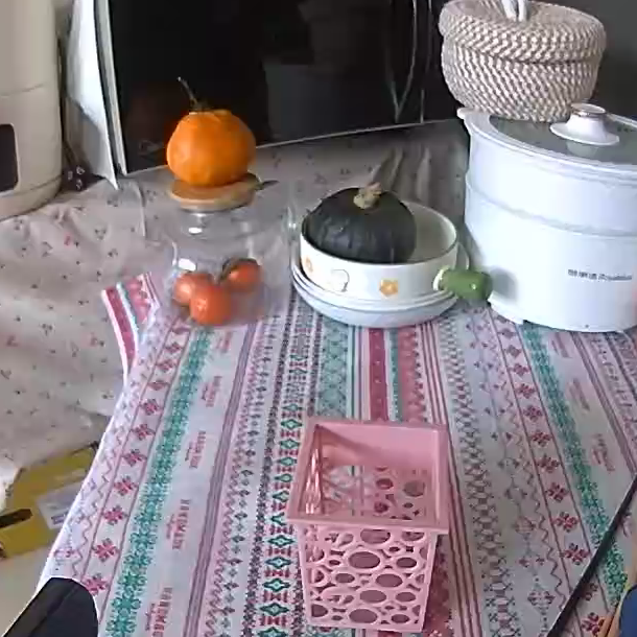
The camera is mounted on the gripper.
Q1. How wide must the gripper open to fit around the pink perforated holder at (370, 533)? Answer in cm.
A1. 7.5cm

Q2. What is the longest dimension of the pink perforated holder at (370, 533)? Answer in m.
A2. 0.118m

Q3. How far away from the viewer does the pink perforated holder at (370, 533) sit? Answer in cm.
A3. 30.6cm

